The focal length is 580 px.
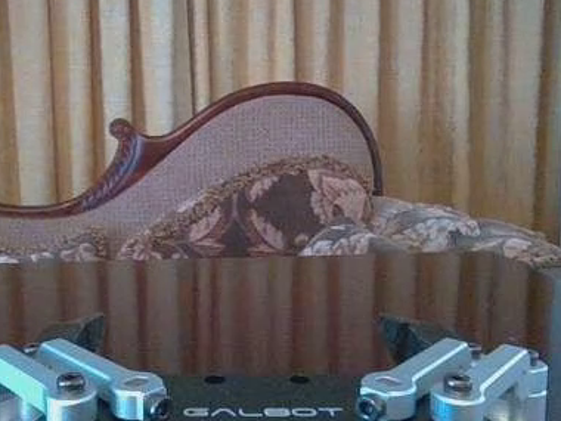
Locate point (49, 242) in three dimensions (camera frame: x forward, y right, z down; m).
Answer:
(1.578, -0.654, 0.093)

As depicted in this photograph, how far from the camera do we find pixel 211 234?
151.2 centimetres

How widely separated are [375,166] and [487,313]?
1.417 meters

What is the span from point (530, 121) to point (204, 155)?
1.514 m

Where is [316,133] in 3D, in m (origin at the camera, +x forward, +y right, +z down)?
(1.768, 0.106, -0.233)

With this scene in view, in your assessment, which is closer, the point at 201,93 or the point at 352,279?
the point at 352,279

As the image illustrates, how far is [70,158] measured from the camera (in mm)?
2206

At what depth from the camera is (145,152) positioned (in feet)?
5.762

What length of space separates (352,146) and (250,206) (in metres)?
0.449

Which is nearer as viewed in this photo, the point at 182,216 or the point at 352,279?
the point at 352,279

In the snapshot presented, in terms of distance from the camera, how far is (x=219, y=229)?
4.972ft

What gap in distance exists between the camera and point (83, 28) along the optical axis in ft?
6.996

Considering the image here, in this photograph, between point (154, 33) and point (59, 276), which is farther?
point (154, 33)

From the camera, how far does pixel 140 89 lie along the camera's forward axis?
219.4 centimetres

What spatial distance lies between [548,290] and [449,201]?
1992 millimetres

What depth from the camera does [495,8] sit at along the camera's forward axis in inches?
97.18

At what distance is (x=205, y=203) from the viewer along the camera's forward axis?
1.536 m

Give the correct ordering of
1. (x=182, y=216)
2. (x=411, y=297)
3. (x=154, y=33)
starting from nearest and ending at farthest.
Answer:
(x=411, y=297) < (x=182, y=216) < (x=154, y=33)

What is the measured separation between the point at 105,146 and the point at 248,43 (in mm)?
710

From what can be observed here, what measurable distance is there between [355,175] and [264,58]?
3.012ft

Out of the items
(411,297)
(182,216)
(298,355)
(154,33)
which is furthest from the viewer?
(154,33)

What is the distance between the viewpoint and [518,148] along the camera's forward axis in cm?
254.5

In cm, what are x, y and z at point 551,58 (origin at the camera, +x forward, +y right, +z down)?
(249.1, 111.0, -63.1)
